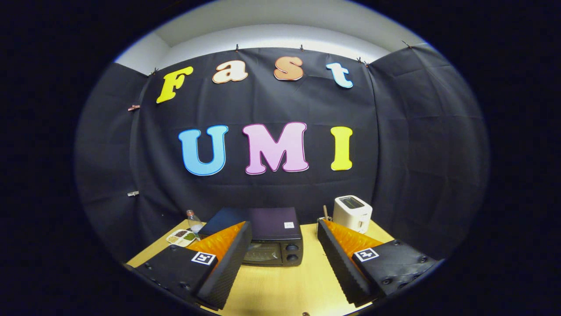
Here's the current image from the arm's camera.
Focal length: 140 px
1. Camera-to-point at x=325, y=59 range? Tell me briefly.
Roughly 760 millimetres from the viewpoint.
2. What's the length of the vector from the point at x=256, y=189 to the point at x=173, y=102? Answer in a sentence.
I'd say 882 millimetres.
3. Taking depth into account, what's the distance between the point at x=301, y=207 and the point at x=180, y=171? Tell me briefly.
Estimated: 785 millimetres.
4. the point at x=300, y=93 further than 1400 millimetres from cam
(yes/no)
No
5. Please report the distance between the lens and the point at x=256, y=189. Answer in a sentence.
I'd estimate 756 millimetres.
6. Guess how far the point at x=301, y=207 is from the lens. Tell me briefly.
Estimated at 793 millimetres.
